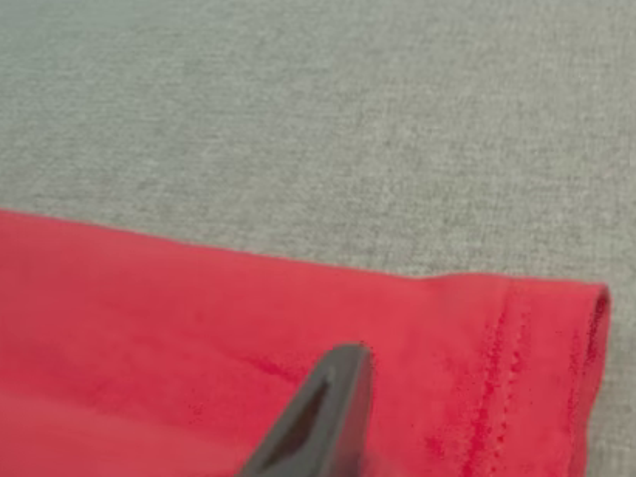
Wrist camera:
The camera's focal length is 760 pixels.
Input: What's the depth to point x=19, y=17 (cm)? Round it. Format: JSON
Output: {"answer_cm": 32}
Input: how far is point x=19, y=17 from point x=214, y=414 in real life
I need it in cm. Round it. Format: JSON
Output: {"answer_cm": 22}
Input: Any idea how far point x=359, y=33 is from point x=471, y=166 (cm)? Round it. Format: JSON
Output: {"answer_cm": 9}
